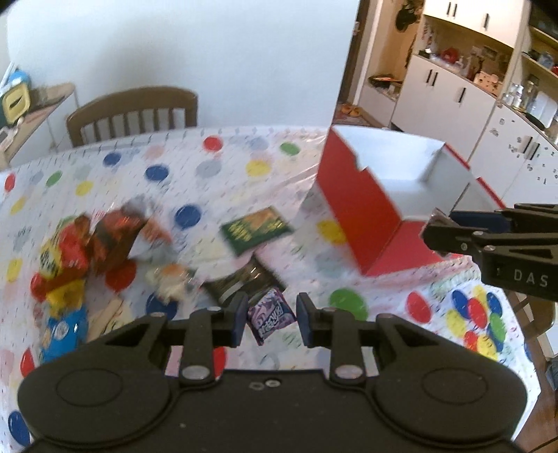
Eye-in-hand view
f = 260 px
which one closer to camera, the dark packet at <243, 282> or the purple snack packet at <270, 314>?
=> Pretty sure it's the purple snack packet.
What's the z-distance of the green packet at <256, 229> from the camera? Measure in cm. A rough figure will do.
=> That's 33 centimetres.
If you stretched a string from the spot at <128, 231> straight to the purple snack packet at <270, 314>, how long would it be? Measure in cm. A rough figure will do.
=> Estimated: 20 centimetres.
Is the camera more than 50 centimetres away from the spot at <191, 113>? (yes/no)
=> yes
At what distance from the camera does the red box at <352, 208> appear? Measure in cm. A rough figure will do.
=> The depth is 33 centimetres.
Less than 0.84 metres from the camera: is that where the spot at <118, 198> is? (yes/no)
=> yes
